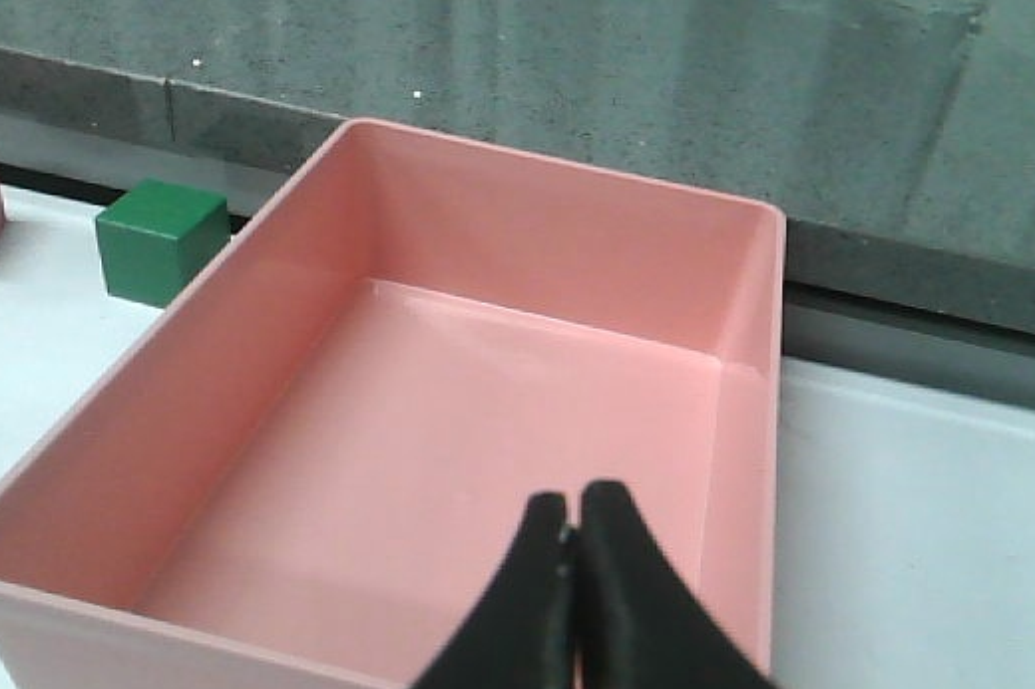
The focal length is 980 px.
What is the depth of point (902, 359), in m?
0.575
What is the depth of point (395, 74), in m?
0.604
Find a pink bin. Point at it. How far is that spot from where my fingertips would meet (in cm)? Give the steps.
Where the fingertips would meet: pixel (595, 562), depth: about 11.7 cm
Pink bin: pixel (450, 327), depth: about 55.5 cm
Forward = object depth - fingertip depth = 55.5 - 11.7 = 43.8 cm
Right of the fingertips: about -7.1 cm
Down from the fingertips: about -1.3 cm
Straight-line distance = sqrt(forward^2 + right^2 + down^2) = sqrt(43.8^2 + (-7.1)^2 + (-1.3)^2) = 44.4 cm
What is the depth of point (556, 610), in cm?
8.5
